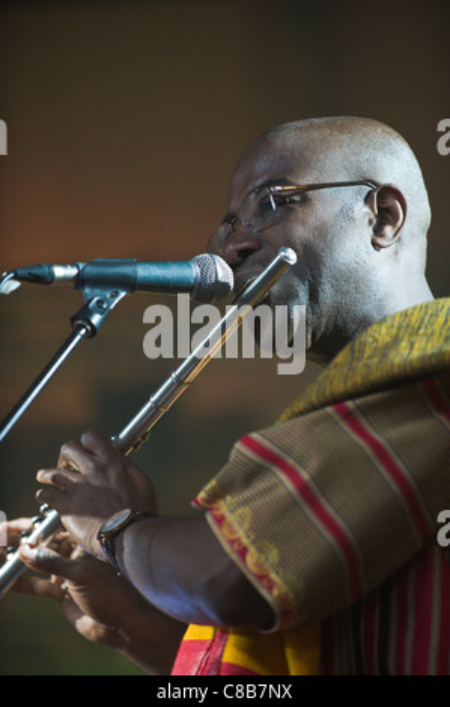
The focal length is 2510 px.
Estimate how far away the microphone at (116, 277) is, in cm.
264.6
